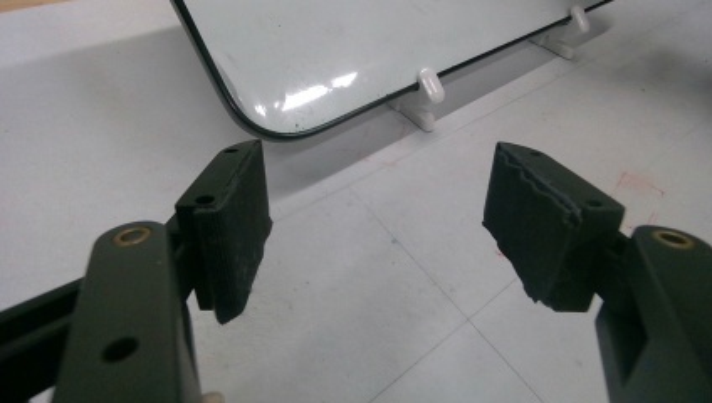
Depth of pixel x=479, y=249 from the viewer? 18.6 cm
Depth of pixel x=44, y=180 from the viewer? 19.1 cm
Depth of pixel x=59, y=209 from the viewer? 18.1 cm
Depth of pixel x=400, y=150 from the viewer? 22.7 cm
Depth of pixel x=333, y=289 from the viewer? 16.7 cm
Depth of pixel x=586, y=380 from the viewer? 15.0 cm
